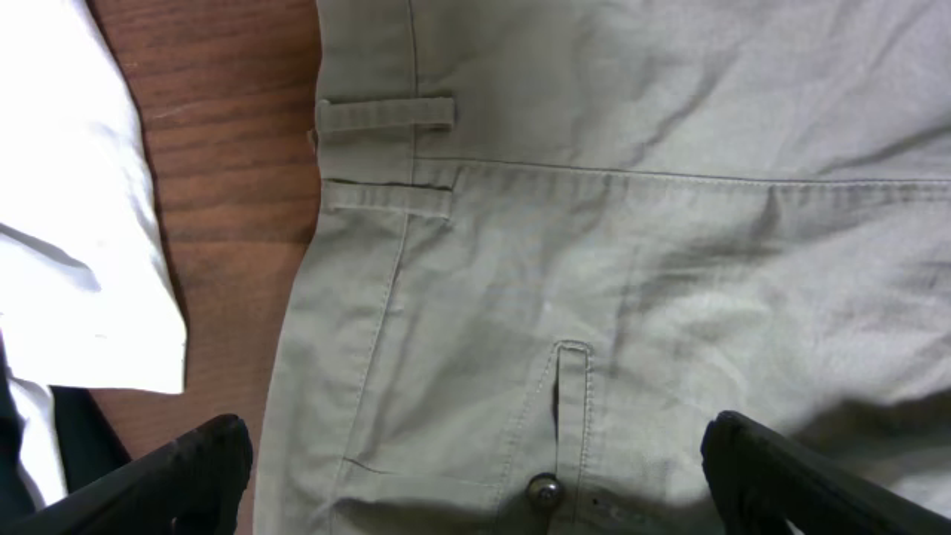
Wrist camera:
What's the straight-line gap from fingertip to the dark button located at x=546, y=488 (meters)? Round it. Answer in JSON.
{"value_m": 0.13}
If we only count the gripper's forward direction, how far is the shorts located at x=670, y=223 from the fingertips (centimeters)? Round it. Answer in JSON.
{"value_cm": 12}
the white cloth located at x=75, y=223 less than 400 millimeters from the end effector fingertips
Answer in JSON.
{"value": true}
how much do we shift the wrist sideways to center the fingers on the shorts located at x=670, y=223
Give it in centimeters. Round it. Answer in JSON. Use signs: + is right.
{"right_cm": 8}
